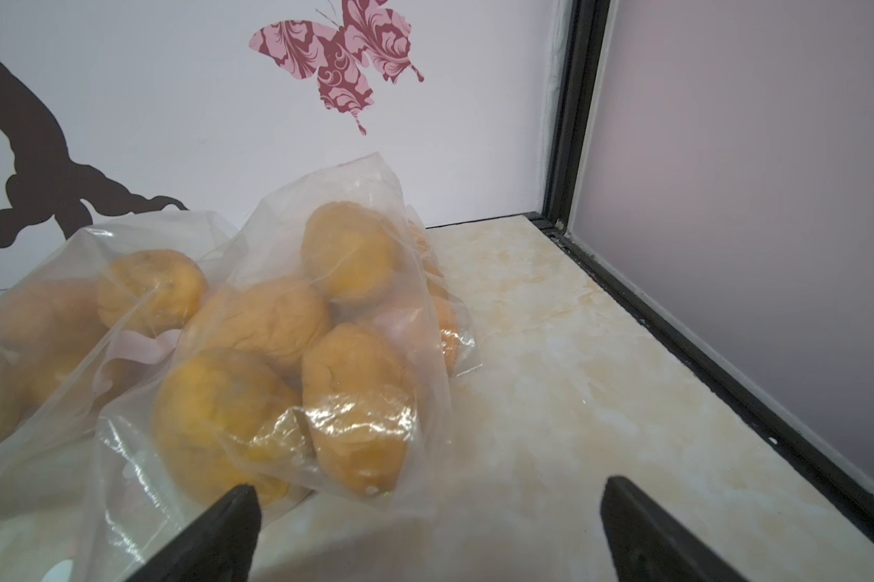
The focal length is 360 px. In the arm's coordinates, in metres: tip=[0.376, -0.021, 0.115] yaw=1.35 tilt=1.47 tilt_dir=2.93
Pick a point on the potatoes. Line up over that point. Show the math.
Potatoes: at (260, 324)
Where the gripper would land: below the picture
Error right in the picture ≈ -0.101 m
Error up in the picture ≈ 0.112 m
Picture right, in the arm's axes = (cos(yaw), sin(yaw)) = (cos(1.35), sin(1.35)) = (0.219, 0.976)
Picture up, in the arm's axes = (-sin(yaw), cos(yaw)) = (-0.976, 0.219)
Move = error right · picture right + error up · picture up = -0.101 · (0.219, 0.976) + 0.112 · (-0.976, 0.219) = (-0.131, -0.074) m
Target = tip + move = (0.376, -0.021) + (-0.131, -0.074) = (0.245, -0.095) m
Length of the move = √((-0.131)² + (-0.074)²) = 0.150 m
Already lined up (within 0.02 m)? 0.150 ≥ 0.02, so no
